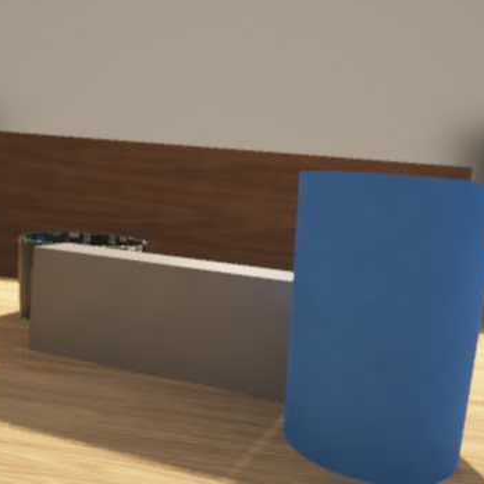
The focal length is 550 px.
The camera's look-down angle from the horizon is 5°.
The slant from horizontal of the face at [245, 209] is 90°.
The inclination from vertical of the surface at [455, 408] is 2°.
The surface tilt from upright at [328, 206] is 2°.
